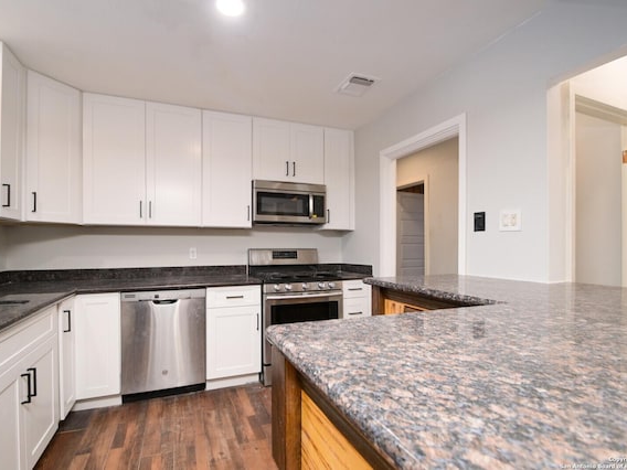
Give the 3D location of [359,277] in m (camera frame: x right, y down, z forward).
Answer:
(0.44, 0.42, 3.00)

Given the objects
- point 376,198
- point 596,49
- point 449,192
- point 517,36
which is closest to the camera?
point 596,49

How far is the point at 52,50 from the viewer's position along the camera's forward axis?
187 centimetres

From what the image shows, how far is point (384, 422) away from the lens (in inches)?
14.8

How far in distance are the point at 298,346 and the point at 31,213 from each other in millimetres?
2498

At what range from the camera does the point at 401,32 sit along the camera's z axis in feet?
5.86

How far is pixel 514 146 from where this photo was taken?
1.76 m

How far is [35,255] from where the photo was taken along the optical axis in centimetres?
246

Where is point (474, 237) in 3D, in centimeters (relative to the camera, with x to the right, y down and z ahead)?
(102, 2, 198)

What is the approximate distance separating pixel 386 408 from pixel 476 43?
2.24 metres

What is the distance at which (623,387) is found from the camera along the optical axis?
46 cm

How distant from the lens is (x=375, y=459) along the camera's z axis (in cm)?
48

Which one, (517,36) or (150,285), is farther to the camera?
(150,285)

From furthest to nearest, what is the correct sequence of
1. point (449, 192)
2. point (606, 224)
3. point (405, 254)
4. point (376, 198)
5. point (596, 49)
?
point (405, 254) > point (449, 192) > point (376, 198) > point (606, 224) > point (596, 49)

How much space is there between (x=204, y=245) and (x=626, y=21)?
315 cm

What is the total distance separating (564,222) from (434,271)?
2.34 meters

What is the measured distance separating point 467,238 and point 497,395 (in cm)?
176

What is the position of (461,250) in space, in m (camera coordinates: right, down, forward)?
(0.98, 0.11, 2.05)

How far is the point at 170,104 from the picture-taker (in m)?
2.65

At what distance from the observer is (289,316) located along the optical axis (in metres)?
2.71

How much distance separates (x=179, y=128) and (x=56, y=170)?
99 cm

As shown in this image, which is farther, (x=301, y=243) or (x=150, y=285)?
(x=301, y=243)

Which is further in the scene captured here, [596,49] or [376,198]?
[376,198]
